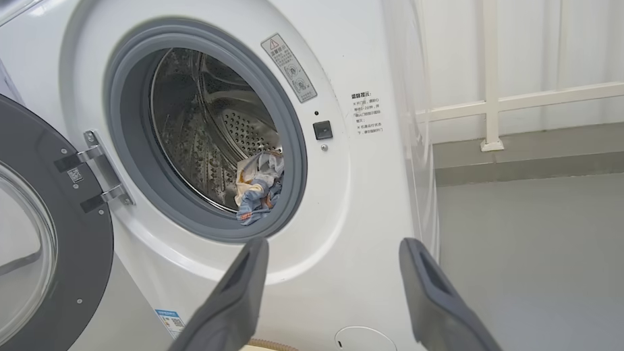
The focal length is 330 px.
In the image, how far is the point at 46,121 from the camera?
0.468 metres

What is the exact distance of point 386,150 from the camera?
0.360 m

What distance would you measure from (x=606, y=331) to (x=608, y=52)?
0.815m

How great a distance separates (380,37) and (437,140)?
898 mm

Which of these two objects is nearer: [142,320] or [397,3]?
[397,3]

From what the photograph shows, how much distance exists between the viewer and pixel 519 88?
3.316 feet

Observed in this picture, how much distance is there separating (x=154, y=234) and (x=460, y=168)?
0.894 meters

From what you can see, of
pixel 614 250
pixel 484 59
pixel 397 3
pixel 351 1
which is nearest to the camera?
pixel 351 1

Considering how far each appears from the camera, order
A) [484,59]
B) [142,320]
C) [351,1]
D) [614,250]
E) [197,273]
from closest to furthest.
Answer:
[351,1] → [197,273] → [614,250] → [142,320] → [484,59]

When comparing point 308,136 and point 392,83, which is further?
point 308,136

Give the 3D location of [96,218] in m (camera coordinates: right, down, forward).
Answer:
(-0.337, 0.068, 0.519)

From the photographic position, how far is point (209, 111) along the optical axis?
0.762m

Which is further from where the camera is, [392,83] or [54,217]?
[54,217]

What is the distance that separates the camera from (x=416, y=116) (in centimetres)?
45.2

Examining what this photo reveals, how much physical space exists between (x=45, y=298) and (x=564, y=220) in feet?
3.516

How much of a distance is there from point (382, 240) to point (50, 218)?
0.460m

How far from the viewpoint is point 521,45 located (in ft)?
3.158

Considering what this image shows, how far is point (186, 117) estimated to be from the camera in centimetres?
71.7

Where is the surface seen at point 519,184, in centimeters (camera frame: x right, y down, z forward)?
(65.5, 2.9, 101.1)

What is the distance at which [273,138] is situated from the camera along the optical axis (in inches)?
29.35

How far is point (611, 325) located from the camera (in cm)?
50.6

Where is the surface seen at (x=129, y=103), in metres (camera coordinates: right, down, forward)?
(-0.265, -0.104, 0.490)

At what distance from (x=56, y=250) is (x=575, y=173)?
1.285m
